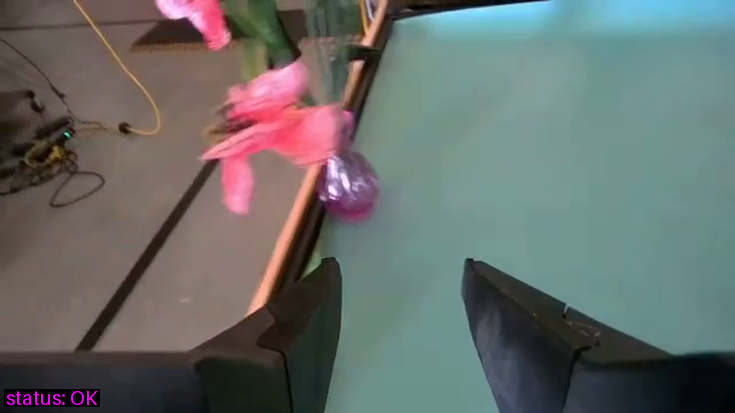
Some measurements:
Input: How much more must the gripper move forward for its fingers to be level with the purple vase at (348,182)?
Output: 23.2 centimeters.
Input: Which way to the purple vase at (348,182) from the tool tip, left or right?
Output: Left.
